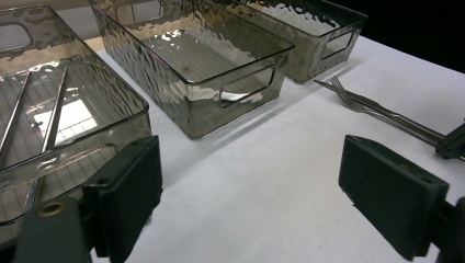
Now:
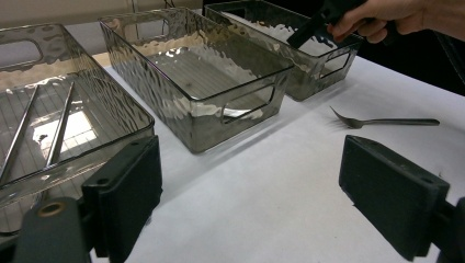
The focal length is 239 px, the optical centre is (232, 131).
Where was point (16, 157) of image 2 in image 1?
[11, 145]
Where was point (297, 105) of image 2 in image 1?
[298, 88]
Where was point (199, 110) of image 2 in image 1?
[195, 94]
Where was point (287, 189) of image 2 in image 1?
[288, 173]
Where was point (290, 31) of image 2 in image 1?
[290, 10]
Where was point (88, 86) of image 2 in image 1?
[81, 71]
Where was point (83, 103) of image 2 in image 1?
[78, 90]
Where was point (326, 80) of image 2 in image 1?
[328, 61]
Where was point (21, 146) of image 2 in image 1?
[15, 134]
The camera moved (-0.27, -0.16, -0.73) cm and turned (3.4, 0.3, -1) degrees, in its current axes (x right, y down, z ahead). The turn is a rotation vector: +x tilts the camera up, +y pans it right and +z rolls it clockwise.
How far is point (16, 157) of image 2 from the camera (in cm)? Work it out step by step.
In image 1: (11, 145)
Lens distortion: small
Without the rotation = (11, 145) rotated by (-3.4, -0.3, 1) degrees = (7, 155)
Disparity in x = 7 - 16 = -9 px, too small to triangulate
Estimated depth: about 24.3 cm
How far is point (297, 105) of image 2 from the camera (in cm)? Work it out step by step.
In image 1: (298, 88)
Lens distortion: small
Without the rotation = (298, 88) rotated by (-3.4, -0.3, 1) degrees = (297, 104)
Disparity in y = 104 - 105 = -1 px, too small to triangulate
Estimated depth: about 37.1 cm
